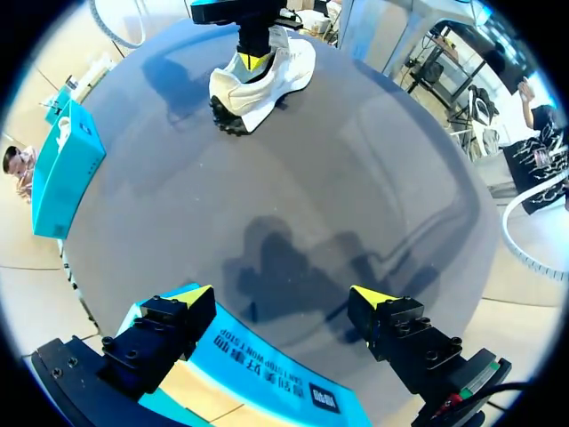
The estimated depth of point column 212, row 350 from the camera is 15.2 cm.
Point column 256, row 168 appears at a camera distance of 29.0 cm.
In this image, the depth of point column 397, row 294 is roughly 26.2 cm.
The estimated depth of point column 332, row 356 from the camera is 24.4 cm.
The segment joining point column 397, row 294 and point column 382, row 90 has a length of 44.9 cm.
